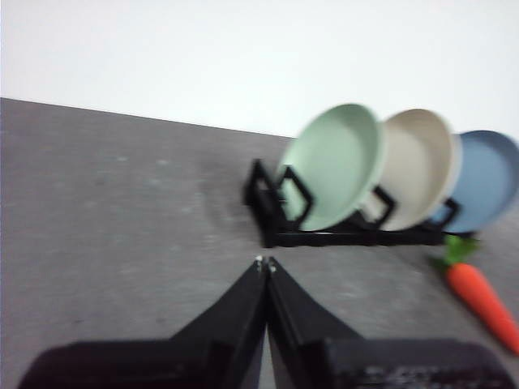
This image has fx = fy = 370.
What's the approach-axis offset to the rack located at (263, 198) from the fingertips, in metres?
0.382 m
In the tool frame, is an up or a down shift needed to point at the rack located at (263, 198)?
down
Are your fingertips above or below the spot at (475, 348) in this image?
above
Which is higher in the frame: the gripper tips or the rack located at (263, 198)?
the rack located at (263, 198)
